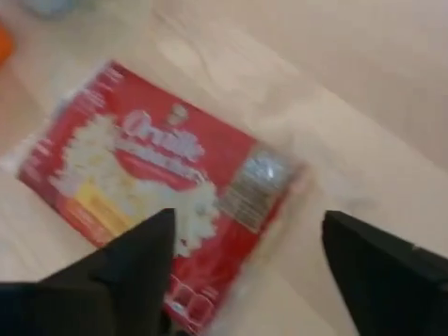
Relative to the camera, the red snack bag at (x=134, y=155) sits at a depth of 173 mm.
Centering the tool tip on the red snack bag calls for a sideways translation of 59 mm left.
